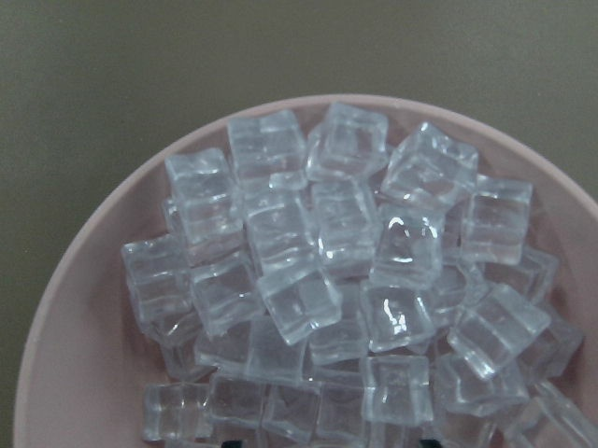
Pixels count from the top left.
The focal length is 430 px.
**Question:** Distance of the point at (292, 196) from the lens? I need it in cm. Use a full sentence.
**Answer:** The estimated depth of the point at (292, 196) from the camera is 15.1 cm.

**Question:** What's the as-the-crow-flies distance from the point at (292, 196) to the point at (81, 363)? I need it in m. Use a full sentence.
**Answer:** Taking depth into account, the point at (292, 196) and the point at (81, 363) are 0.101 m apart.

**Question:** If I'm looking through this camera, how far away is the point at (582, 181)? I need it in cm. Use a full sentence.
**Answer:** The camera sees the point at (582, 181) at a depth of 23.5 cm.

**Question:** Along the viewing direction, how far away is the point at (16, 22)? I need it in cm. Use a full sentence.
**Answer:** The estimated depth of the point at (16, 22) from the camera is 27.6 cm.

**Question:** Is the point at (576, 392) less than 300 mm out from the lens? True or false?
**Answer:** true

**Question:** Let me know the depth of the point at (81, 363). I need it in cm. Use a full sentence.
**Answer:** From where the picture was taken, the point at (81, 363) is about 16.2 cm away.

